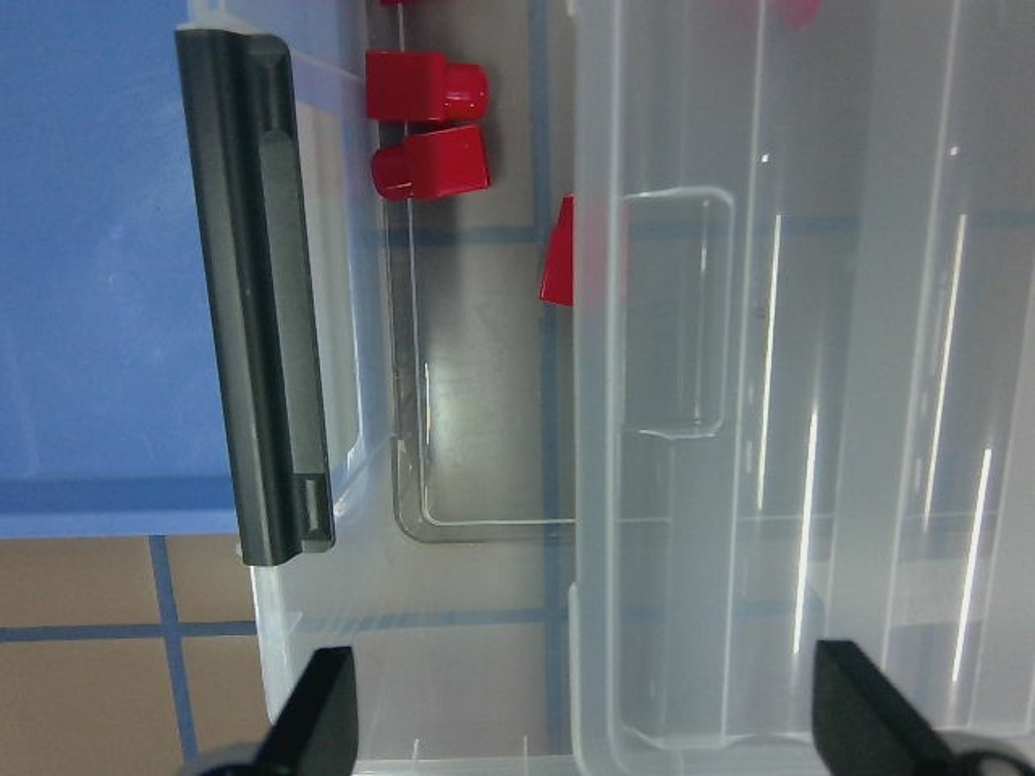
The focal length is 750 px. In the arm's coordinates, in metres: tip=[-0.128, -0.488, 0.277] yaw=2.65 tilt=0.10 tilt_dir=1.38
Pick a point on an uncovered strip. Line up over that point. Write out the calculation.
Uncovered strip: pixel (485, 388)
Going straight down, the gripper lands at: (531, 390)
Offset right in the picture ≈ -0.026 m
Offset up in the picture ≈ 0.003 m
Picture right, in the arm's axes = (cos(yaw), sin(yaw)) = (cos(2.65), sin(2.65)) = (-0.882, 0.472)
Picture up, in the arm's axes = (-sin(yaw), cos(yaw)) = (-0.472, -0.882)
Move = offset right × picture right + offset up × picture up = -0.026 × (-0.882, 0.472) + 0.003 × (-0.472, -0.882) = (0.022, -0.015) m
New position = tip + move = (-0.128, -0.488) + (0.022, -0.015) = (-0.106, -0.503) m
Length of the move = √(0.022² + (-0.015)²) = 0.027 m
Lined up before moving (within 0.02 m)? 0.027 ≥ 0.02, so no
